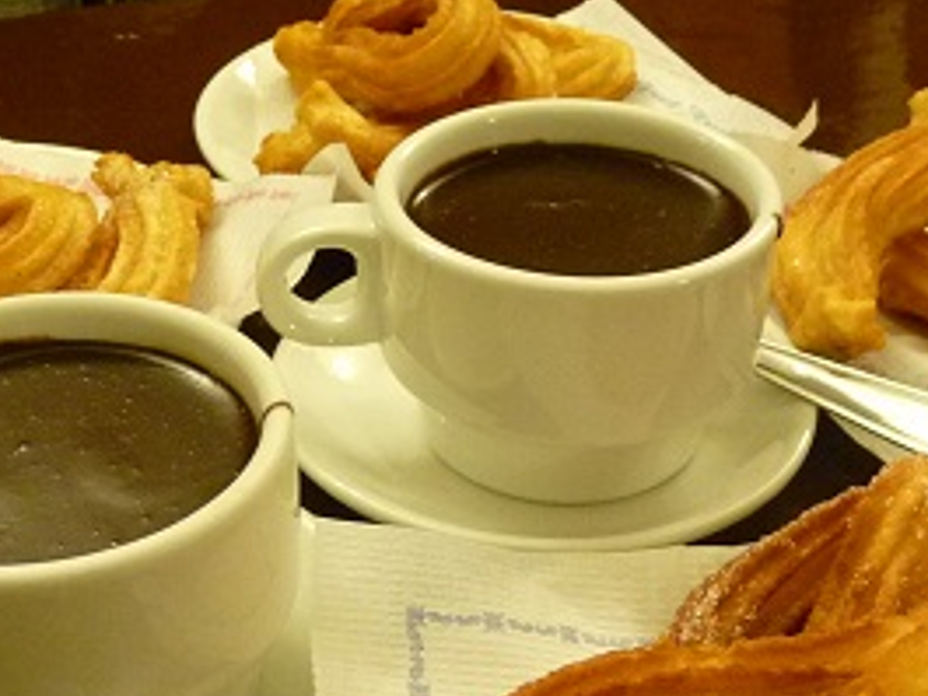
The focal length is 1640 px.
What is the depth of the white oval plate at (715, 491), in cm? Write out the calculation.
Edges: (282, 382), (818, 427)
Physical span ≈ 14.3 cm
Span in pixels = √((818 − 282)² + (427 − 382)²) = 538 px
Distance from the camera = focal length × physical span / span in pixels = 1640 × 14.3 / 538 = 43.6 cm
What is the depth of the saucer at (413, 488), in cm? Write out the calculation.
Edges: (296, 427), (801, 468)
Physical span ≈ 13.5 cm
Span in pixels = √((801 − 296)² + (468 − 427)²) = 507 px
Distance from the camera = focal length × physical span / span in pixels = 1640 × 13.5 / 507 = 43.7 cm
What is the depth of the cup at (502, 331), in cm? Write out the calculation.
Edges: (258, 299), (770, 299)
Physical span ≈ 12.9 cm
Span in pixels = 770 − 258 = 512 px
Distance from the camera = focal length × physical span / span in pixels = 1640 × 12.9 / 512 = 41.3 cm
